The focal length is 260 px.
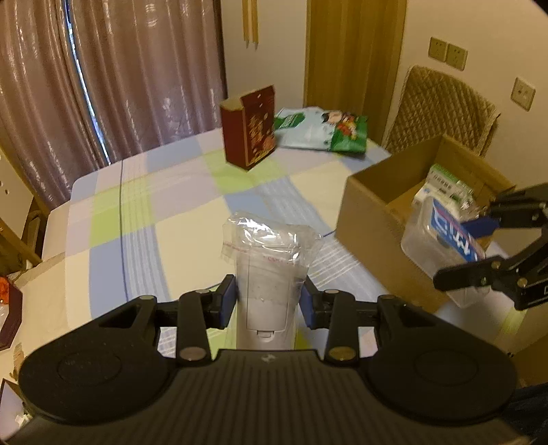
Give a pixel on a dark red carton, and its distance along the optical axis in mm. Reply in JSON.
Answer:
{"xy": [248, 126], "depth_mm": 471}

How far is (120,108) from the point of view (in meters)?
1.15

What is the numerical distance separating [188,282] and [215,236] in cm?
9.5

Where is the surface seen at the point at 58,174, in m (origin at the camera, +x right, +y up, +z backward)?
(-1.247, 0.263, -1.119)

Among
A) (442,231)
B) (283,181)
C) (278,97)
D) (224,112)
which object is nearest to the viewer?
(442,231)

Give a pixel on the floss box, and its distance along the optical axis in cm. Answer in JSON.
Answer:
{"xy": [441, 236], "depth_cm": 14.1}

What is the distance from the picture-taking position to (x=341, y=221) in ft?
1.24

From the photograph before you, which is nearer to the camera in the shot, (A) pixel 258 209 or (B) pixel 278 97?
(A) pixel 258 209

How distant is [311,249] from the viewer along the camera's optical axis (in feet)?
0.48

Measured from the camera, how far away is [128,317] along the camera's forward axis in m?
0.08

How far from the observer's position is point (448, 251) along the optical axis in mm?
142

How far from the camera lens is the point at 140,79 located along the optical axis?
111.6 centimetres

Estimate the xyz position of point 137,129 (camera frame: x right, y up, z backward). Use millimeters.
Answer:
(-763, 521, -1290)

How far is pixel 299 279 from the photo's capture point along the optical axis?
139 mm

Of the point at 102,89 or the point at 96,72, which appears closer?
the point at 96,72

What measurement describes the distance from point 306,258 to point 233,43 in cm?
128.4

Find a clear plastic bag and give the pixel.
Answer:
[271, 266]

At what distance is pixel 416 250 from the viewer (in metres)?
0.16

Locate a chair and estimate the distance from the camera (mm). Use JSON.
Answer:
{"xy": [441, 106], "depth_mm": 707}

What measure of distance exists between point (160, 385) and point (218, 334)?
28.9 cm

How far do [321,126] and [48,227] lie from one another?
47.50 inches
